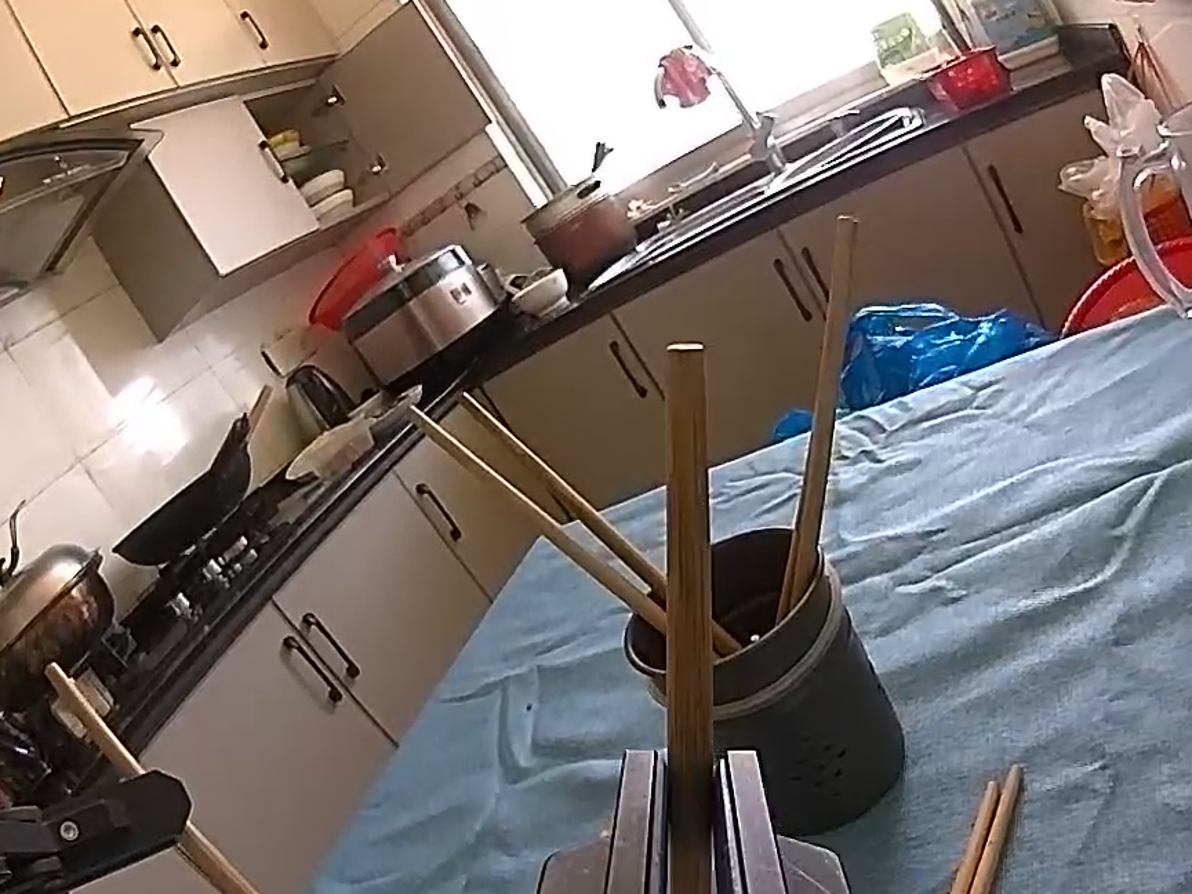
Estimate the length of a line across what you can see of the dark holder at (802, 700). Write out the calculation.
True size ≈ 12.3 cm
Opposite edges: (725, 540), (845, 821)
Apparent size = √((845 − 725)² + (821 − 540)²) = 306 px
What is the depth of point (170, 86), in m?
1.371
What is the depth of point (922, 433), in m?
0.560
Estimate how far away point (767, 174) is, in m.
1.832
